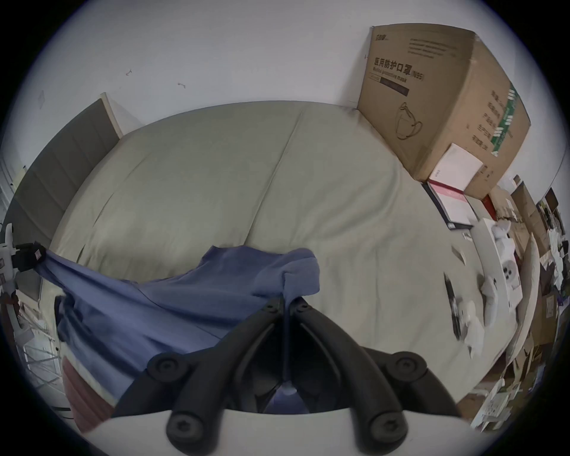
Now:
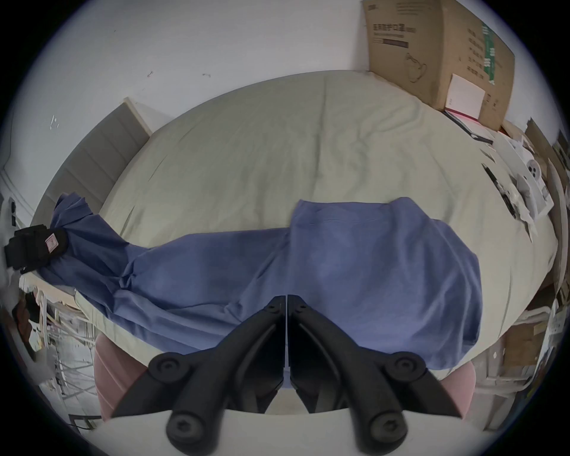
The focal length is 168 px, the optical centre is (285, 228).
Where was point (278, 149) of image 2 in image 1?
[198, 246]
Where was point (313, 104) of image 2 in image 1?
[264, 166]
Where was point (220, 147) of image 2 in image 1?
[153, 213]
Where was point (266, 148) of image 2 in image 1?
[188, 239]
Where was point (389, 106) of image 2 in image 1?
[356, 180]
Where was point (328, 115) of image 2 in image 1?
[272, 193]
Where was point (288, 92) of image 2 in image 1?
[250, 133]
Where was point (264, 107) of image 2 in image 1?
[214, 156]
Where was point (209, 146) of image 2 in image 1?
[146, 203]
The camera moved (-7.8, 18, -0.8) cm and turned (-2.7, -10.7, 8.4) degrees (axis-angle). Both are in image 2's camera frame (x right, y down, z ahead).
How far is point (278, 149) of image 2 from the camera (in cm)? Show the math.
In image 1: (198, 246)
Lens distortion: too large to triangulate
Estimated depth ~ 28.9 cm
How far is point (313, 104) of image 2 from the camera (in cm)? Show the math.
In image 1: (264, 166)
Lens distortion: too large to triangulate
Estimated depth ~ 37.5 cm
